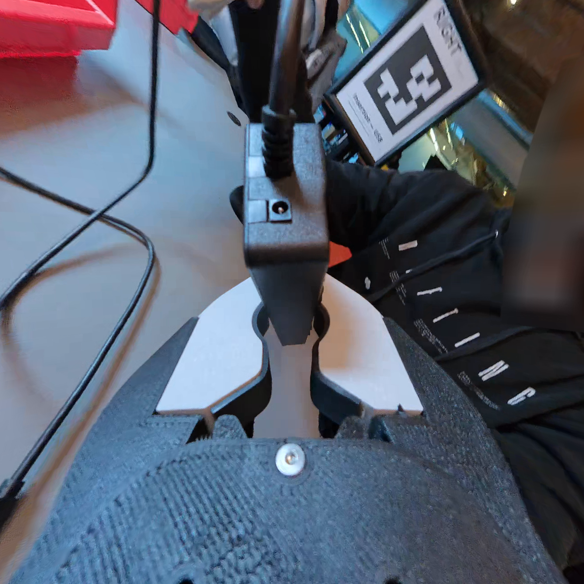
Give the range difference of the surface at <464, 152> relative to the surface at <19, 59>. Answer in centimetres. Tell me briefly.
450.9 cm behind.

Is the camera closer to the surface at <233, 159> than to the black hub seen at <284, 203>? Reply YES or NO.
NO

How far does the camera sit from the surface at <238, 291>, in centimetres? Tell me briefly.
Roughly 10.8 cm from the viewpoint.

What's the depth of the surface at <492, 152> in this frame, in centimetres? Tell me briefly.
Approximately 428.4 cm.

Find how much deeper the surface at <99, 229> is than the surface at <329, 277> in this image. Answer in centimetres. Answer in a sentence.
That's about 8.0 cm.

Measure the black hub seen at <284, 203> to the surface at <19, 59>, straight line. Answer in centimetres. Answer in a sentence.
My estimate is 34.0 cm.

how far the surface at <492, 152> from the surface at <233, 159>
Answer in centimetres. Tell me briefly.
~572.6 cm

